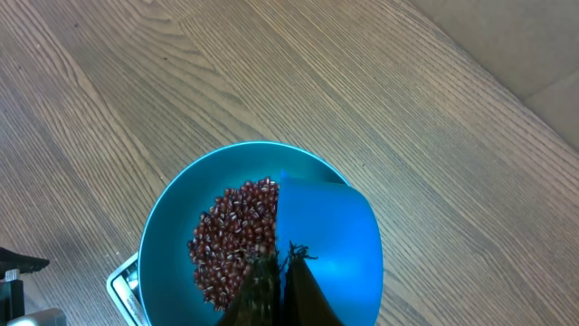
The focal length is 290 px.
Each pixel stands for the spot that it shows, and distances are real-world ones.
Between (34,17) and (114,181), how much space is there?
244mm

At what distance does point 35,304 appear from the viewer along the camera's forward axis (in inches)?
11.31

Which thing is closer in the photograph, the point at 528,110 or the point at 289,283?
the point at 289,283

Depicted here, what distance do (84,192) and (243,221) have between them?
19.0 cm

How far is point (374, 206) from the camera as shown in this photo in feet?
1.030

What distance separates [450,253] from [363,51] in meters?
0.250

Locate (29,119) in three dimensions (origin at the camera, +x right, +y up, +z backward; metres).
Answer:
(-0.295, 0.048, -0.332)

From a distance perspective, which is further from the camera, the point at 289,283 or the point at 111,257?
the point at 111,257

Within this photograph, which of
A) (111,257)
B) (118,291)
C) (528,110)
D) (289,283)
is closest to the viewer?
(289,283)

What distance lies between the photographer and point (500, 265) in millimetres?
301

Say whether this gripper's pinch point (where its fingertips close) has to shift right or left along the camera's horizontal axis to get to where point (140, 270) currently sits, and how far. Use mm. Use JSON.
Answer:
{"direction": "left", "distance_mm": 100}

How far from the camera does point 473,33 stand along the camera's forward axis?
33.9 centimetres

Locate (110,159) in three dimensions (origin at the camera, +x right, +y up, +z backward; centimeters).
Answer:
(-19.5, 0.2, -32.2)

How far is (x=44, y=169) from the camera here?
0.319 meters

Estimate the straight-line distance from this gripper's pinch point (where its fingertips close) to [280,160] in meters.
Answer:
0.152

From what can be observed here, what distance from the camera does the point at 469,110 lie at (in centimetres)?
34.2

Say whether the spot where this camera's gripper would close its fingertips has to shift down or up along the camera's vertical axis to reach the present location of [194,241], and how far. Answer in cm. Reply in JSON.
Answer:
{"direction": "down", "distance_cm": 3.4}

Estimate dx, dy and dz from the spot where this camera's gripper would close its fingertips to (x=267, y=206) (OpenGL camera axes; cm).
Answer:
(-1.7, -0.5, -16.5)

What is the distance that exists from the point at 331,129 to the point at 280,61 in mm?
105

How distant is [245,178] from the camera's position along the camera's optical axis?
265 mm

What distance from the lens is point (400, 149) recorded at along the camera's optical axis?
330 mm

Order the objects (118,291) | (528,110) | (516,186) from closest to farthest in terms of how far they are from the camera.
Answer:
(118,291), (516,186), (528,110)

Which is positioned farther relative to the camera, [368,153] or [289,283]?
[368,153]

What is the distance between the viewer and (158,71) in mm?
349

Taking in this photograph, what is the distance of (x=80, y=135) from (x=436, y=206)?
1.319ft

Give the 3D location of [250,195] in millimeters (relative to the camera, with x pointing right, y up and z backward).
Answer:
(-33, -30, -264)

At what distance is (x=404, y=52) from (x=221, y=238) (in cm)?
30.3
